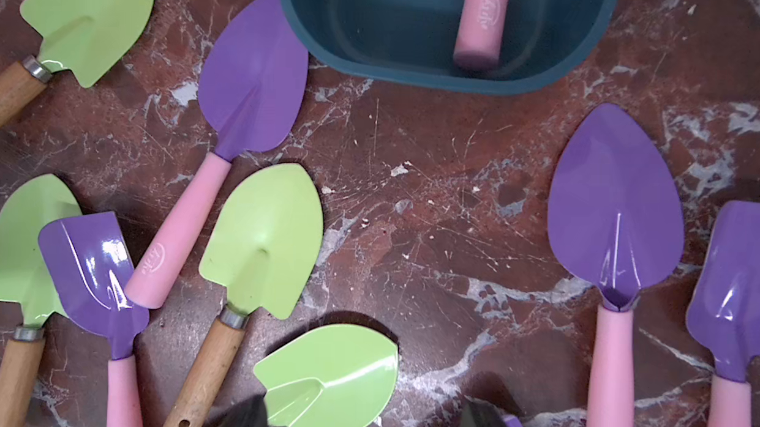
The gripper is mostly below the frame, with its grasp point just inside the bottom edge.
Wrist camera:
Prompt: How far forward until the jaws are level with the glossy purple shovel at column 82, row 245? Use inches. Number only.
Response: 6.9

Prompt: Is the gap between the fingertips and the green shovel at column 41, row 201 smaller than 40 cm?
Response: Yes.

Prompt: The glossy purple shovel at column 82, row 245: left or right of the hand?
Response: left

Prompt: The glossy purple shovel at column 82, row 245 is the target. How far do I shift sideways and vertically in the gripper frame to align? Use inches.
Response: 7.7 to the left and 3.0 down

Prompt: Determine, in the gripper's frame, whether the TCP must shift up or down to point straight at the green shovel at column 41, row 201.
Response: down

